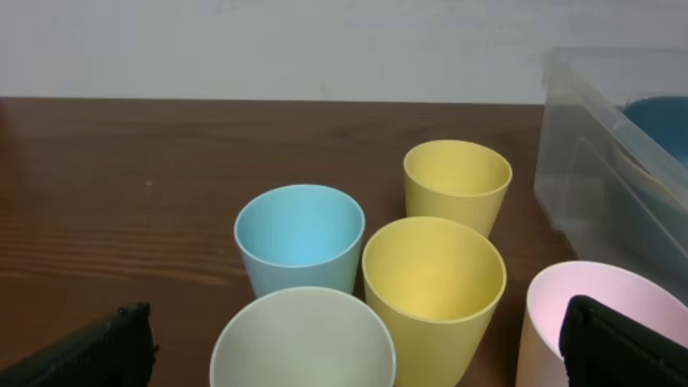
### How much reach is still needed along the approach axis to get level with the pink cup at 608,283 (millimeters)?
105 millimeters

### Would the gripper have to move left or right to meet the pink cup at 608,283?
right

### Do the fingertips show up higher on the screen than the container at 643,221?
no

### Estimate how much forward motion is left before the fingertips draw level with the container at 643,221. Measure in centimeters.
13.6 centimeters

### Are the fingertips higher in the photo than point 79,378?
yes

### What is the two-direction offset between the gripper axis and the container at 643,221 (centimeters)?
right by 17.0 centimeters, down by 6.2 centimeters

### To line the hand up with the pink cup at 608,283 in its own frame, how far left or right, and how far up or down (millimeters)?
right by 137 millimeters, down by 80 millimeters

